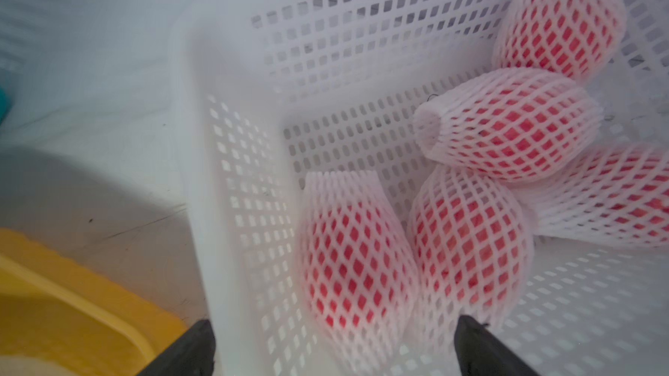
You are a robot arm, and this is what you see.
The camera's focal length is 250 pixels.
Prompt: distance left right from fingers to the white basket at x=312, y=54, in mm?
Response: Left: 17 millimetres.

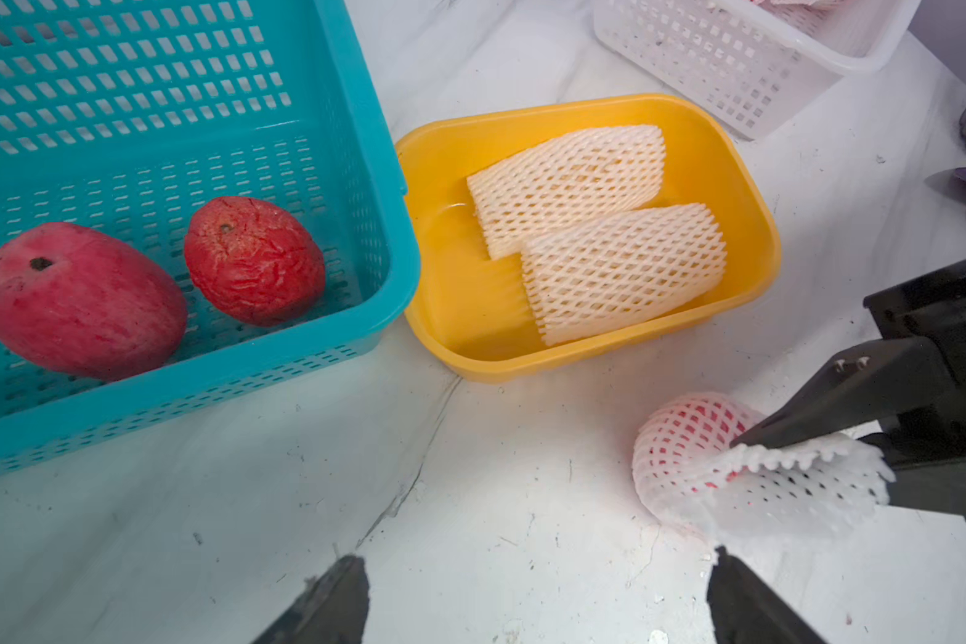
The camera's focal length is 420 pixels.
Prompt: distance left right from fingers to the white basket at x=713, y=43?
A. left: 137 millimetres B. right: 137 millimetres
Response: B. right: 137 millimetres

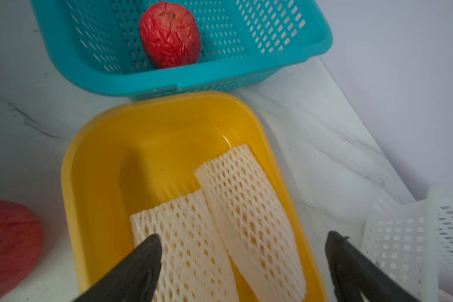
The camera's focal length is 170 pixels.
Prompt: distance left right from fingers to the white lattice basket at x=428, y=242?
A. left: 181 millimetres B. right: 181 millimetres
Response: B. right: 181 millimetres

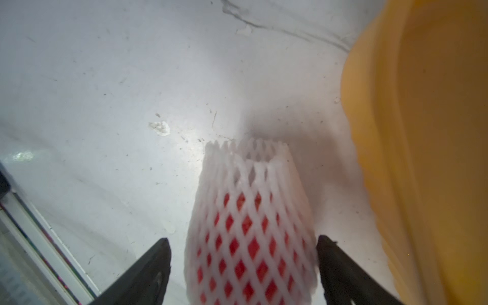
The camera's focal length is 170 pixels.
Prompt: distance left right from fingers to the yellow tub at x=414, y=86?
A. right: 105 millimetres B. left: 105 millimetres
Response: A. right: 105 millimetres

